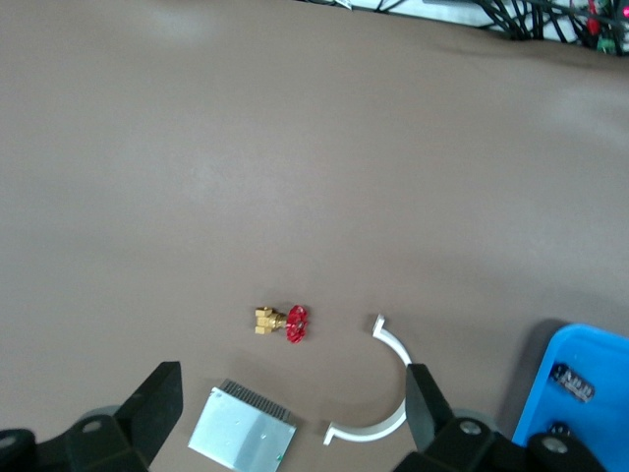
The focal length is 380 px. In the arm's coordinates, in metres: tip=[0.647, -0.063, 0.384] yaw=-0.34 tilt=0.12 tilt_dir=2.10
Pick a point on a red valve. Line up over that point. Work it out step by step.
Red valve: at (298, 315)
Going straight down, the gripper lands at: (335, 280)
Offset right in the image ≈ -0.050 m
Offset up in the image ≈ -0.043 m
Image right, in the arm's axes = (cos(yaw), sin(yaw)) = (cos(-0.34), sin(-0.34)) = (0.943, -0.333)
Image up, in the arm's axes = (-sin(yaw), cos(yaw)) = (0.333, 0.943)
Move = offset right × image right + offset up × image up = -0.050 × (0.943, -0.333) + (-0.043) × (0.333, 0.943) = (-0.061, -0.024) m
Target = tip + move = (0.647, -0.063) + (-0.061, -0.024) = (0.586, -0.087) m
Length of the move = √((-0.061)² + (-0.024)²) = 0.066 m
Lined up already (within 0.02 m)? 0.066 ≥ 0.02, so no
